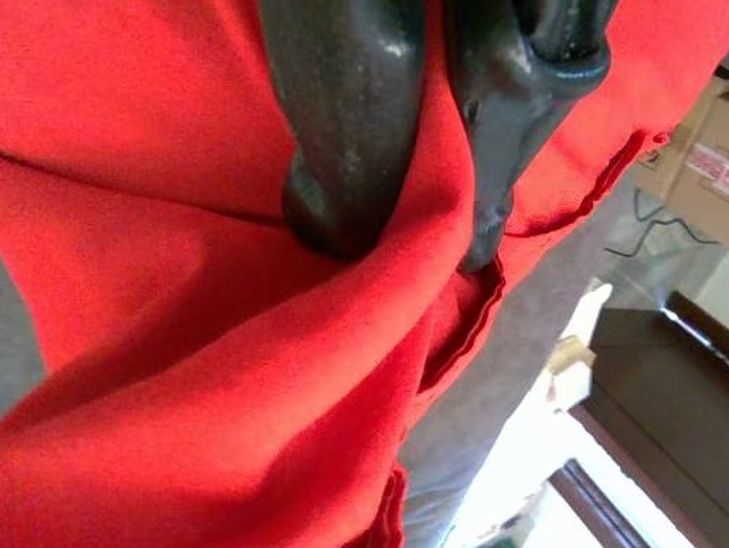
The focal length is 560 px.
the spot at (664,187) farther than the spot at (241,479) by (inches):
39.0
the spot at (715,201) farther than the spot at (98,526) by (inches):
35.6
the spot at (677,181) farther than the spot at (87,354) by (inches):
37.3
